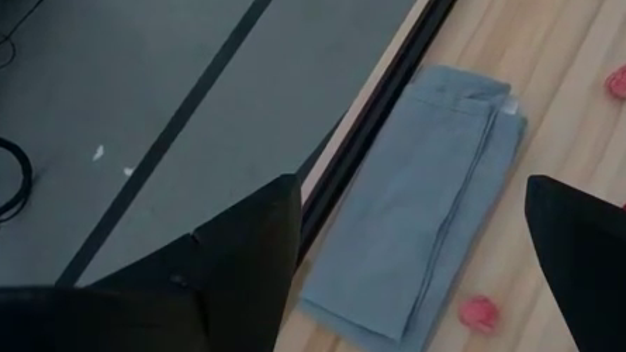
Query: quick check: the grey cloth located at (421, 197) left or right of the tool tip
Result: right
Query: If I'm looking through this camera, how far away is the grey cloth (cm)? Digits only.
Result: 39.4
